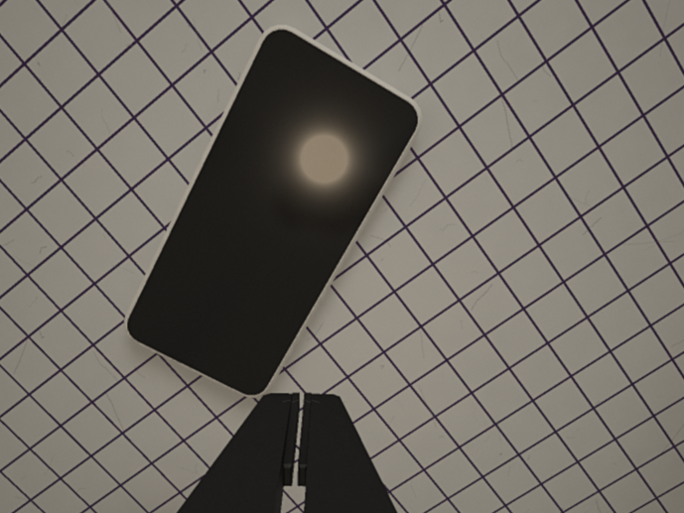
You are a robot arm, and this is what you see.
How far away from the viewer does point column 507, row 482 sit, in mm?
I'd say 239 mm.
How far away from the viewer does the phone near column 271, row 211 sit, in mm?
I'd say 198 mm.
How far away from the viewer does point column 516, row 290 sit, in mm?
I'd say 216 mm.
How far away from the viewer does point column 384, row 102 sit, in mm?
I'd say 189 mm.
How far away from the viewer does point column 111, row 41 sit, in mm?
I'd say 190 mm.
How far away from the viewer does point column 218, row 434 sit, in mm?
I'd say 231 mm.
